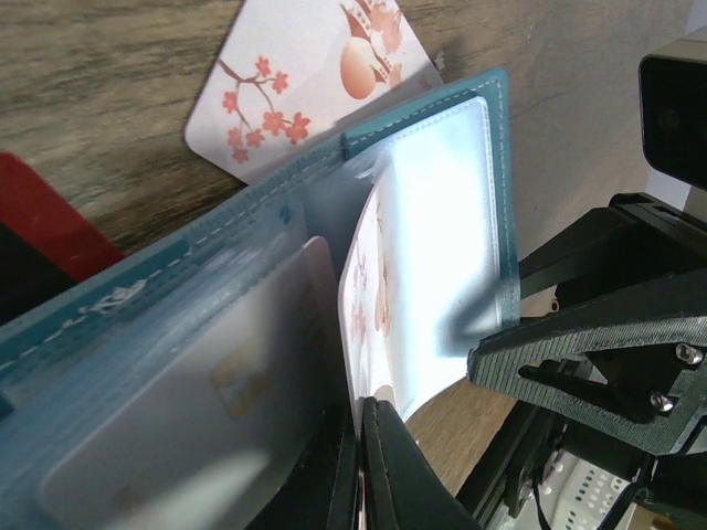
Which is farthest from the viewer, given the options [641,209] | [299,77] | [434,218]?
[641,209]

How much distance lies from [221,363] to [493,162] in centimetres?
9.4

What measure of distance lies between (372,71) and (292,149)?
29 mm

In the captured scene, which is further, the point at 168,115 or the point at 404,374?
the point at 404,374

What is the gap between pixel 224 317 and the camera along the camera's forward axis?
0.077 meters

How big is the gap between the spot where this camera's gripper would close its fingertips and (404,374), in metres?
0.037

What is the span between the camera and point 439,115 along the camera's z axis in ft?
0.358

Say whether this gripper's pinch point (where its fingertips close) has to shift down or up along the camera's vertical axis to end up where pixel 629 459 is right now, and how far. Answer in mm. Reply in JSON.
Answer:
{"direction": "down", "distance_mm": 112}

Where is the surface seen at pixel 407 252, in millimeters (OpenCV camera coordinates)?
(13, -4, 115)

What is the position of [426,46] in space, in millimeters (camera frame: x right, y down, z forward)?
(18, -58, 112)

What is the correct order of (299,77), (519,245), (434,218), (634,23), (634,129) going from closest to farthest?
(299,77) < (434,218) < (519,245) < (634,23) < (634,129)

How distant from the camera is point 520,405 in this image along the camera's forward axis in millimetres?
319

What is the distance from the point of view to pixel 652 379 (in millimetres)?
141

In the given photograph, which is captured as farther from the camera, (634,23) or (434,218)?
(634,23)

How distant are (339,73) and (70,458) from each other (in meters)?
0.084

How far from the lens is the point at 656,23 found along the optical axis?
0.307 metres

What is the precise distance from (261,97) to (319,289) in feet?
0.133

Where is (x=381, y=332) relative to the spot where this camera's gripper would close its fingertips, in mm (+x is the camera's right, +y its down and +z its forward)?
(5, -18, 16)

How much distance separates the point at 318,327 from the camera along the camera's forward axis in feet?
0.319

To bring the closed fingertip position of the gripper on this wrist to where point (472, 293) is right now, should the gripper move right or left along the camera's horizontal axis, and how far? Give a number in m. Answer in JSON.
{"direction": "right", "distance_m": 0.037}

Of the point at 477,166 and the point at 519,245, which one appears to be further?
the point at 519,245

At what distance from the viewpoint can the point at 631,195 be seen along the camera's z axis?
0.186 m

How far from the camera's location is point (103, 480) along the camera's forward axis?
65mm

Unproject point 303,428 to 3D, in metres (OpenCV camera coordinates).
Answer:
(-0.013, 0.037, 0.099)

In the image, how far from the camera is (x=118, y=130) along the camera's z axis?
2.46 inches

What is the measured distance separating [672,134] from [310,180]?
0.133 meters

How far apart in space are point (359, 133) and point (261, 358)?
53 millimetres
